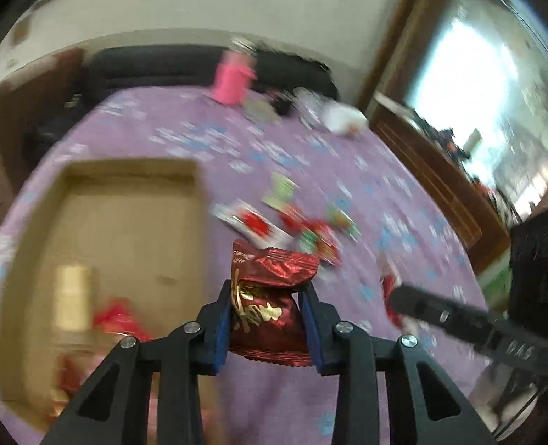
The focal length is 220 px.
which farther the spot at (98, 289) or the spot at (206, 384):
The spot at (98, 289).
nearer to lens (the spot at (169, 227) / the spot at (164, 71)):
The spot at (169, 227).
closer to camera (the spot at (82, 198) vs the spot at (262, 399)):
The spot at (262, 399).
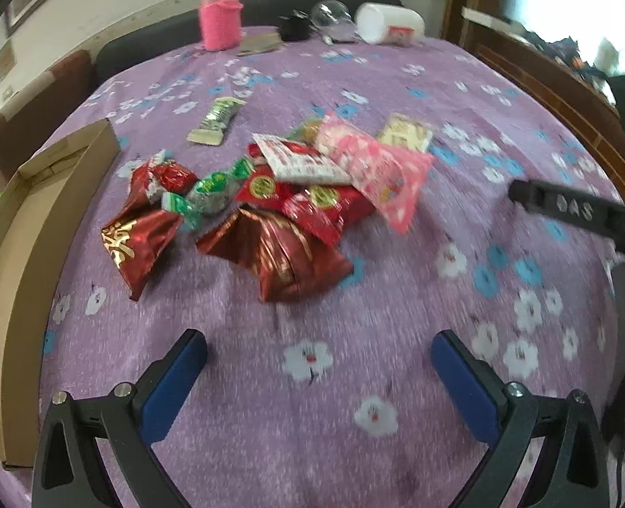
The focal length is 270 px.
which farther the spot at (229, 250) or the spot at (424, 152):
The spot at (424, 152).
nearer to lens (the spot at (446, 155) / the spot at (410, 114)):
The spot at (446, 155).
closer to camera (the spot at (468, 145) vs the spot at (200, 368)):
The spot at (200, 368).
